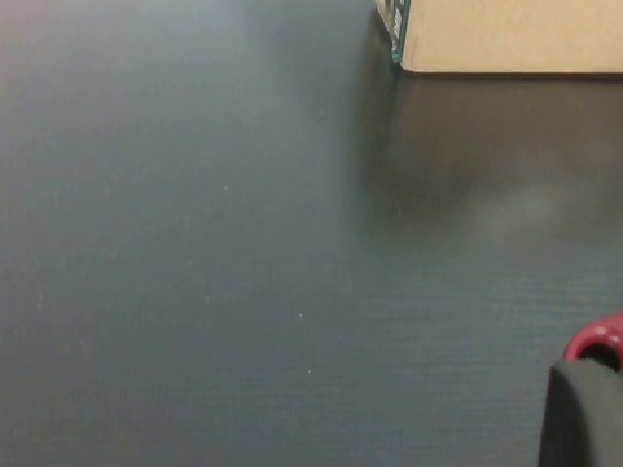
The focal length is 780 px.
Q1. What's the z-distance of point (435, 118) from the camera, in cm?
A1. 45.3

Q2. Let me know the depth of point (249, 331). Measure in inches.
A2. 12.4

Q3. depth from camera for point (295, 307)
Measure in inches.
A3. 12.8

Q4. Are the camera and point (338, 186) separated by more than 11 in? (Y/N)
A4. Y

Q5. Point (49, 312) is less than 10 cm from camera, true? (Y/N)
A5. N

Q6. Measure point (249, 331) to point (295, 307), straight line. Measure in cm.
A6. 2.4

